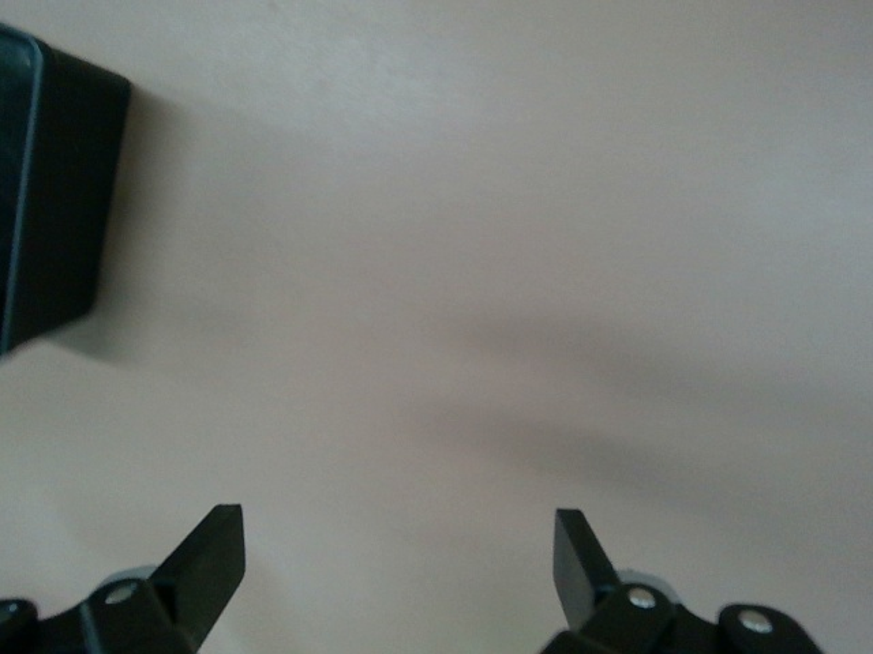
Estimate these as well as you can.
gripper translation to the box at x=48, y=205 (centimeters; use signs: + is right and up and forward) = [-28, 12, 24]
